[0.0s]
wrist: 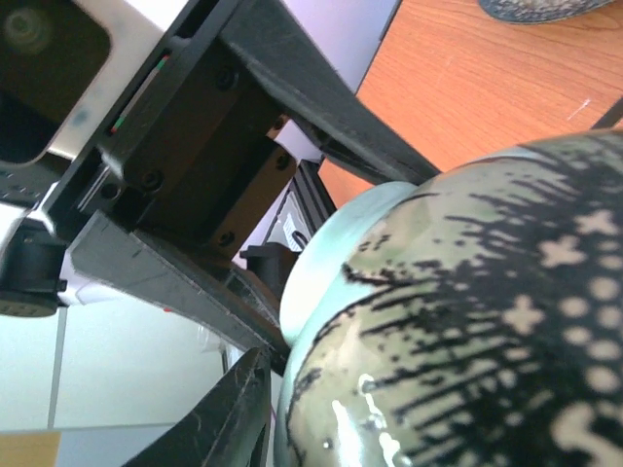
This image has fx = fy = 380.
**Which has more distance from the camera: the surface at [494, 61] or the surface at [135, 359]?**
the surface at [135, 359]

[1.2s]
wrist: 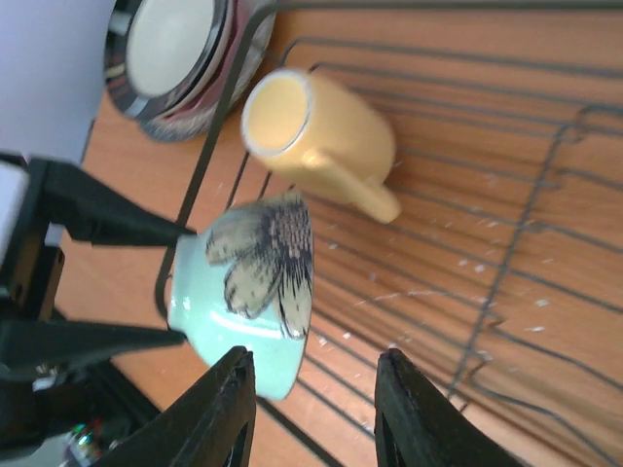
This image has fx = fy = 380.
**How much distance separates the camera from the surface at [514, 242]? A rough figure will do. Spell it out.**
two hundred sixty-nine millimetres

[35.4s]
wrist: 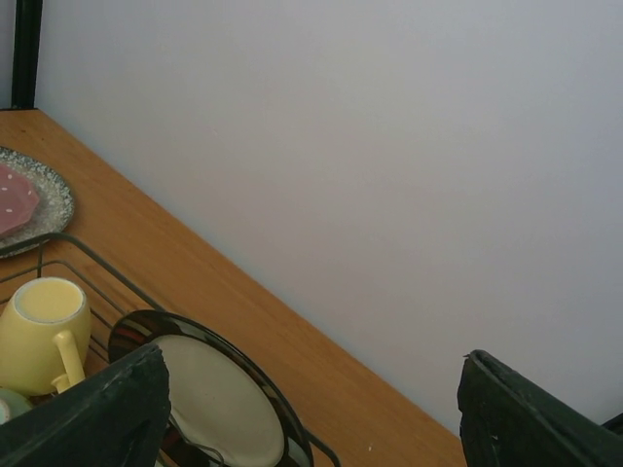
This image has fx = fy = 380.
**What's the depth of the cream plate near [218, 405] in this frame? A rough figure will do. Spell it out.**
three hundred forty-six millimetres

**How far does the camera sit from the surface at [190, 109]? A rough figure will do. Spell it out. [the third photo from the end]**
one hundred fourteen millimetres

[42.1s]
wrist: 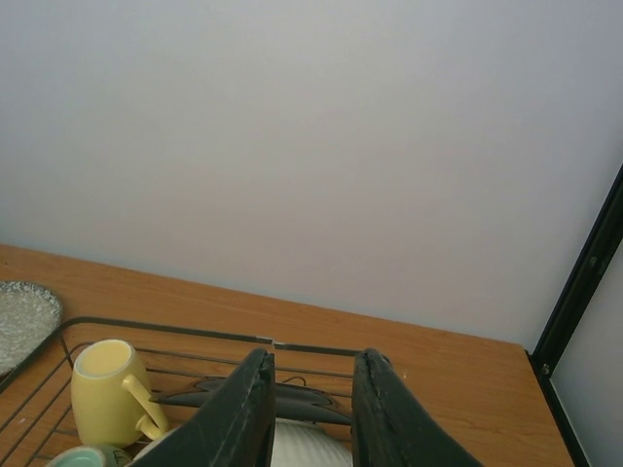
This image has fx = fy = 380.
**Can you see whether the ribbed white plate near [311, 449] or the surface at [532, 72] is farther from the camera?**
the surface at [532, 72]

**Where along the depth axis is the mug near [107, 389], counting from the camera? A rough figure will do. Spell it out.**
three hundred eighty-three millimetres

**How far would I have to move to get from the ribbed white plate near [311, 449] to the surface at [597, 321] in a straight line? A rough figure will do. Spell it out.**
five hundred eight millimetres

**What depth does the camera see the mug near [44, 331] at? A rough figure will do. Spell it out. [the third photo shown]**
three hundred thirty-five millimetres

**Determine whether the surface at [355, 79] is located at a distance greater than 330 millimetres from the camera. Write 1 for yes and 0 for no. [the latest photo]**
1

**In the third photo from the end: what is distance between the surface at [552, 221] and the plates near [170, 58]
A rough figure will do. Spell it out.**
four hundred twenty-eight millimetres

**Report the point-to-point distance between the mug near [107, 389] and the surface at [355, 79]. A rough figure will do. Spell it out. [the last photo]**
four hundred ninety-five millimetres

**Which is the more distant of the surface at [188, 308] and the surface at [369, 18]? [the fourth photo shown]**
the surface at [188, 308]

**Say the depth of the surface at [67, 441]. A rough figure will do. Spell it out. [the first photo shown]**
two thousand six hundred four millimetres

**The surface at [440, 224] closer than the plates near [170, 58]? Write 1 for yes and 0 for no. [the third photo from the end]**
1

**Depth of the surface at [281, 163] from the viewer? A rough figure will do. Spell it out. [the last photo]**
six hundred twenty-four millimetres

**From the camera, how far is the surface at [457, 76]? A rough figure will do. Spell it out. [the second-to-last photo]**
four hundred sixty-five millimetres

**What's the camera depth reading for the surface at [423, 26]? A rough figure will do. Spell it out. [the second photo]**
three hundred twenty-seven millimetres

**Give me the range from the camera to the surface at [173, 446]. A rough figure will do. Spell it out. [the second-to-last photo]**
three hundred eighty-five millimetres

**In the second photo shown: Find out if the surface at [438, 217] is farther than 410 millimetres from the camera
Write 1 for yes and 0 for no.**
0

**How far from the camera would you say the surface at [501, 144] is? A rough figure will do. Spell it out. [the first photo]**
three hundred forty-nine millimetres

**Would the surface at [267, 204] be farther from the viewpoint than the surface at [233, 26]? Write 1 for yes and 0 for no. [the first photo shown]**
1

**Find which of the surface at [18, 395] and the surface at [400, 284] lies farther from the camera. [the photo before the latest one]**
the surface at [400, 284]

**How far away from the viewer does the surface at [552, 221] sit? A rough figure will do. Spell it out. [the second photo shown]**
two hundred fifty-eight millimetres

